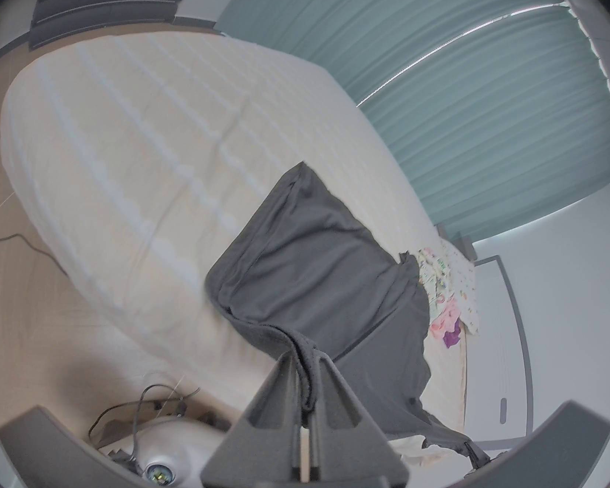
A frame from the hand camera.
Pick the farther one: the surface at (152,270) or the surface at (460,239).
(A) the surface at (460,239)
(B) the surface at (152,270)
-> A
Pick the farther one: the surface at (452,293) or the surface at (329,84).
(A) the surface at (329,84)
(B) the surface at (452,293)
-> A
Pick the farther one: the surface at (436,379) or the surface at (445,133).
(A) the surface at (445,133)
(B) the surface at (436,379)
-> A
